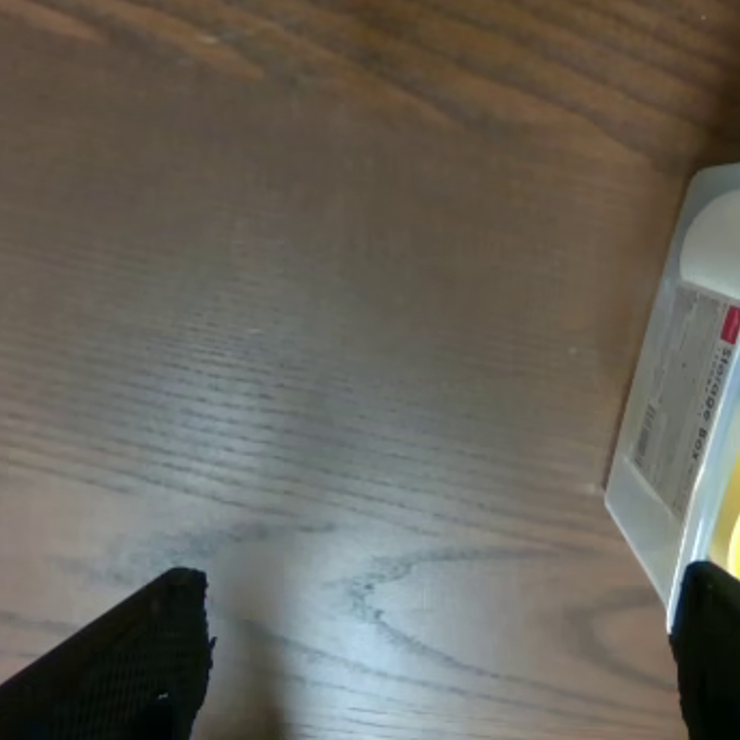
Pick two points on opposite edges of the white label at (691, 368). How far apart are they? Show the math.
Physical size: about 7.8 cm
Edge pixels: (656, 492), (712, 295)
Apparent size = sqrt((712 - 656)^2 + (492 - 295)^2) = 205 px
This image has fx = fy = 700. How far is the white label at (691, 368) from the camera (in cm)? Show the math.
Distance from the camera = focal length * physical size / apparent size = 700 * 7.8 / 205 = 26.6 cm
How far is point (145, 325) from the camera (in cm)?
28.5
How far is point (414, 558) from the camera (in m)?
0.327
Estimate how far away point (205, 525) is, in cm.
31.0
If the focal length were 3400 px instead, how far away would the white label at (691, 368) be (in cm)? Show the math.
Distance from the camera = focal length * physical size / apparent size = 3400 * 7.8 / 205 = 129.4 cm
